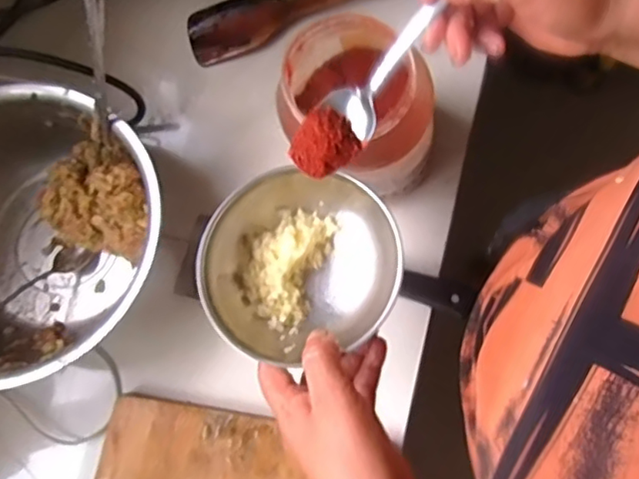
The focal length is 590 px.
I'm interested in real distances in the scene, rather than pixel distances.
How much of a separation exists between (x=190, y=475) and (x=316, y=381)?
24.4 cm

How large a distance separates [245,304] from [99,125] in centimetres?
22.1

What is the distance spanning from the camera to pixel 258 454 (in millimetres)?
554

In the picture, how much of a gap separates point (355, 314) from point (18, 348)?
320 millimetres

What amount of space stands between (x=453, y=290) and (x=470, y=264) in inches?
23.59

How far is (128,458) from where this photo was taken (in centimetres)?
57.3

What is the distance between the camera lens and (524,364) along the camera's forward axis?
28.8 centimetres

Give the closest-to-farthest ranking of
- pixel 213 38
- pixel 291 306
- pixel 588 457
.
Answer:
pixel 588 457 → pixel 291 306 → pixel 213 38

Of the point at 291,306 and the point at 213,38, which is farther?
the point at 213,38

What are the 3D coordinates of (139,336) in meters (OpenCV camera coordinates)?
(-0.162, 0.088, 0.602)

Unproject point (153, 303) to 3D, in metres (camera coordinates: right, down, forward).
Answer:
(-0.152, 0.058, 0.606)

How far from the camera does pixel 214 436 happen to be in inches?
22.04

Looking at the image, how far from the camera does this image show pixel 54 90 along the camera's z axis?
54.9 centimetres

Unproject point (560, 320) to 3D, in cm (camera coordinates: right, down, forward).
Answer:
(11.5, 3.9, 26.9)

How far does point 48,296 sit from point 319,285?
30.4 cm

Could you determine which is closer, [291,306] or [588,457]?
[588,457]

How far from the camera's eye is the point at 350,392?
36.2 centimetres

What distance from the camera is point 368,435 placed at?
35.5 centimetres

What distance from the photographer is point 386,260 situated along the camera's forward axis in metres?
0.44

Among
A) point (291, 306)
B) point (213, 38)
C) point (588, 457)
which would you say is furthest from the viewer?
point (213, 38)

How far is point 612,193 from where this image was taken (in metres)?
0.28

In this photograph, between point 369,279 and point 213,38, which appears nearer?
point 369,279

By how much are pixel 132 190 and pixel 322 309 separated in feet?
0.74
